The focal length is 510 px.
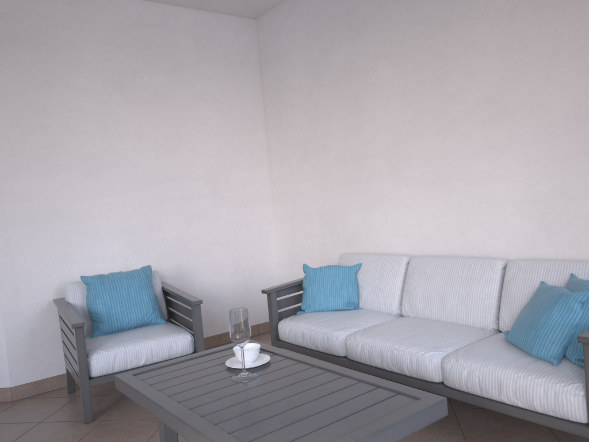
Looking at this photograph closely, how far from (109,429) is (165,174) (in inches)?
79.9

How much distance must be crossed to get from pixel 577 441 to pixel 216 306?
2.90 m

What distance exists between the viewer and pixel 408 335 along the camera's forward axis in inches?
107

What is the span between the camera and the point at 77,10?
379cm

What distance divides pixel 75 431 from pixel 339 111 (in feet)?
9.18

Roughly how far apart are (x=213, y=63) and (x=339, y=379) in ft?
10.8

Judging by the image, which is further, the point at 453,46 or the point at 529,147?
the point at 453,46

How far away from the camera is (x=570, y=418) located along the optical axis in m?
1.93

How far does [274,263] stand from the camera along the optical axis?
4788 mm

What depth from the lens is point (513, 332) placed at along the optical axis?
2350mm

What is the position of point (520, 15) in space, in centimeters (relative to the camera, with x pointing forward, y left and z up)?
(276, -123, 111)

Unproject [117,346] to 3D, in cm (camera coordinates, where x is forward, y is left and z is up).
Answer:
(312, 109, -77)

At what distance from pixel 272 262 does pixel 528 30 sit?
2.88 m

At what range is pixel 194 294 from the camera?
4297mm

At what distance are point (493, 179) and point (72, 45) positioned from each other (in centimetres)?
309

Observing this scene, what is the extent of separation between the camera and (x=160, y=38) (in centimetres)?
418

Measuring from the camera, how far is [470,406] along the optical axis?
2.74m

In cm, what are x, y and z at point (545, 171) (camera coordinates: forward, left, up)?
(273, -134, 26)

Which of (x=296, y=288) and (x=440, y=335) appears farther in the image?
(x=296, y=288)

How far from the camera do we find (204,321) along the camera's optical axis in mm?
4343

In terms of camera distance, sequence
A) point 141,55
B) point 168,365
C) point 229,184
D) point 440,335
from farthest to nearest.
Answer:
point 229,184 → point 141,55 → point 440,335 → point 168,365

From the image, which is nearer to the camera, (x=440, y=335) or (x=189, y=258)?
(x=440, y=335)

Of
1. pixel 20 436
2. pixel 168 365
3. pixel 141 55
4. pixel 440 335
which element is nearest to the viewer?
pixel 168 365
